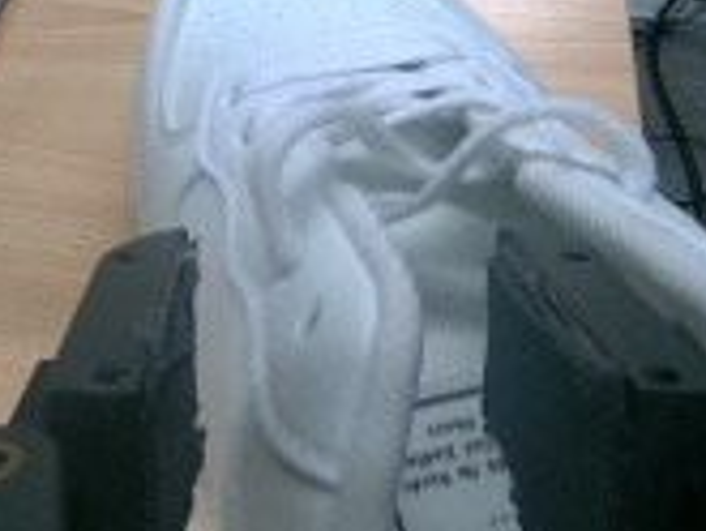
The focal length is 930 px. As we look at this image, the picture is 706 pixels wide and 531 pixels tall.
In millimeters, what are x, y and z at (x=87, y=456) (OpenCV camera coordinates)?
(-21, 15, 73)

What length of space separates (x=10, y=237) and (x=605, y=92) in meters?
0.176

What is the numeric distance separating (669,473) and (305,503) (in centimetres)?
4.0

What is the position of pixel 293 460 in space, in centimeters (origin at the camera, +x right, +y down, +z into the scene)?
(-0.7, 2.1, 9.9)

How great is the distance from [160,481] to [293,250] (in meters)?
0.039

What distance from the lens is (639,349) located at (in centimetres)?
8.0

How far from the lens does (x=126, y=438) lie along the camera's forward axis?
73 mm

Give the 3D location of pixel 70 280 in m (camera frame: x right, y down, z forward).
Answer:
(-0.075, 0.004, 0.240)

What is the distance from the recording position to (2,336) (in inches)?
9.03

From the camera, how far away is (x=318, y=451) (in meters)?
0.100

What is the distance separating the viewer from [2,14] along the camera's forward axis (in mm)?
303

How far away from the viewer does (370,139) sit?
15.9 cm

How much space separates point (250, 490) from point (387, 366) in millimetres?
18

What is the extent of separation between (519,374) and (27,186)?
20.0cm

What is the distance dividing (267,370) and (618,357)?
3.3cm

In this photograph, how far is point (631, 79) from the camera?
284mm

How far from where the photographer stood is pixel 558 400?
3.41 inches

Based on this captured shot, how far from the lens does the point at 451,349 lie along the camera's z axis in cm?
15.2
